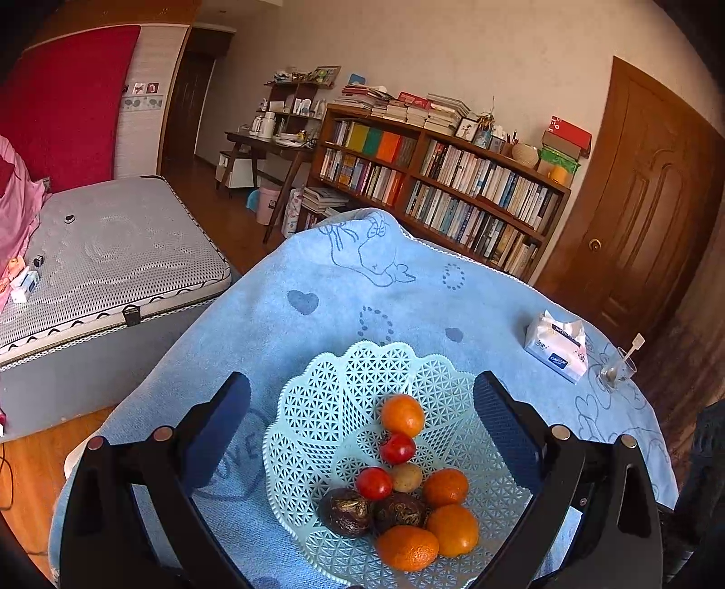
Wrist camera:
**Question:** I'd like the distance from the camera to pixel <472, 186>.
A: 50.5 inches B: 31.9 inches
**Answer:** A

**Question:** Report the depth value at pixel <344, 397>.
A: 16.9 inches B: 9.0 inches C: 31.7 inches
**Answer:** B

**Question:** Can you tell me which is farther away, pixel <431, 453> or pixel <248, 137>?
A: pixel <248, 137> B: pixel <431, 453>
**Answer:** A

